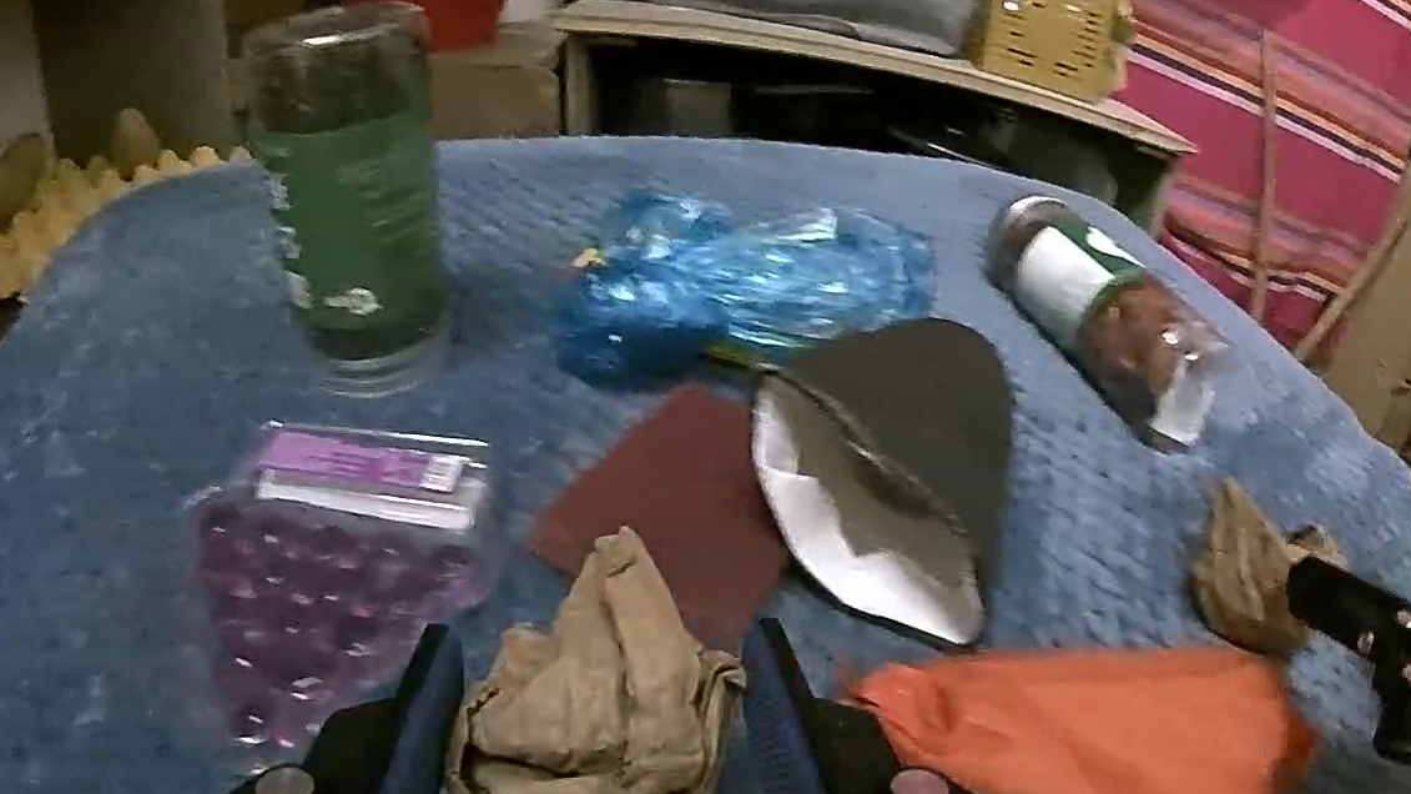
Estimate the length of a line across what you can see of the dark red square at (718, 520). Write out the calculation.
True span ~ 6.0 cm
Edges: (598, 460), (785, 554)
Span in the image = sqrt((785 - 598)**2 + (554 - 460)**2) = 209 px
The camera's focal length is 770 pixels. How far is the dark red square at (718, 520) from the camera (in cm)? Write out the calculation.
Distance from the camera = focal length * true span / span in the image = 770 * 6.0 / 209 = 22.1 cm
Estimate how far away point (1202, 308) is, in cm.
36.6
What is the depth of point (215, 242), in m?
0.348
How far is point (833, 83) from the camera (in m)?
0.857
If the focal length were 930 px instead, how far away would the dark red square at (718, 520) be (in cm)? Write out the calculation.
Distance from the camera = focal length * true span / span in the image = 930 * 6.0 / 209 = 26.7 cm
